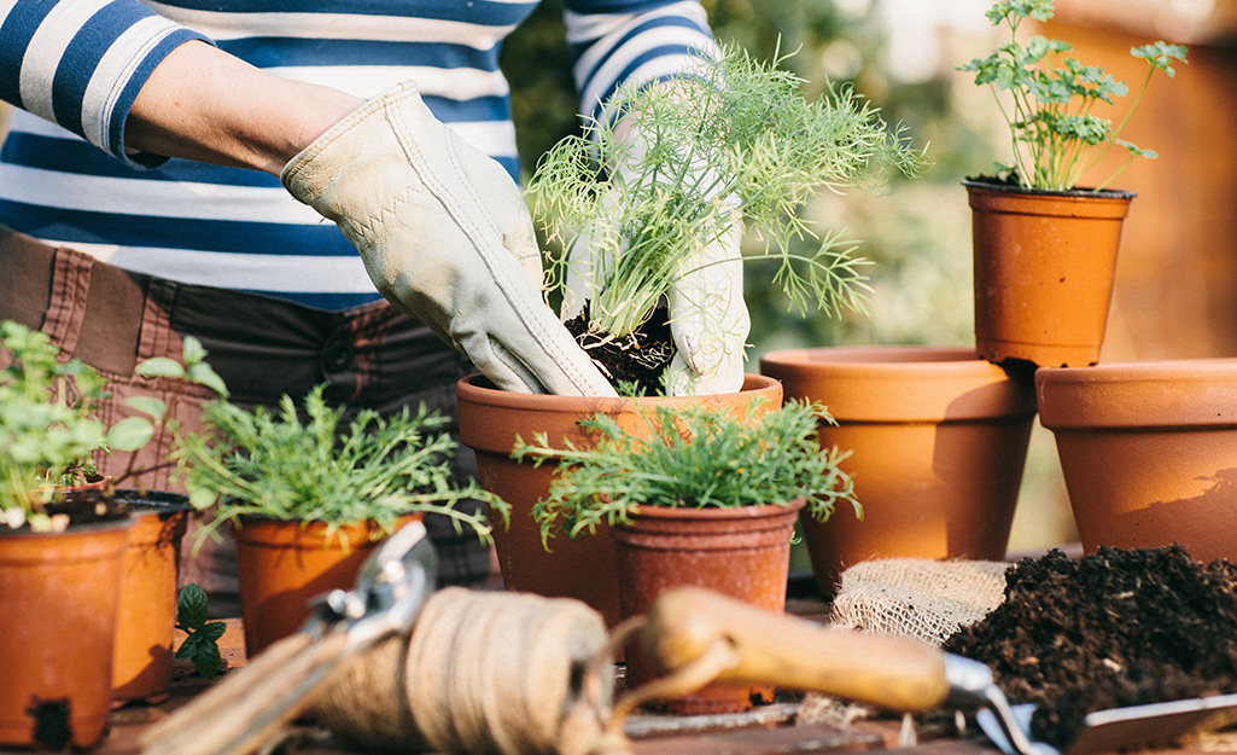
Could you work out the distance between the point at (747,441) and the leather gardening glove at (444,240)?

About 197 millimeters

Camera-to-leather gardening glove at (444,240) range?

About 719 millimeters

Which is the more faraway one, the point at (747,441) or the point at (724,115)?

The point at (724,115)

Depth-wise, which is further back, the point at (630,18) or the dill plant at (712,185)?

The point at (630,18)

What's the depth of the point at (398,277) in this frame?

About 732 millimeters

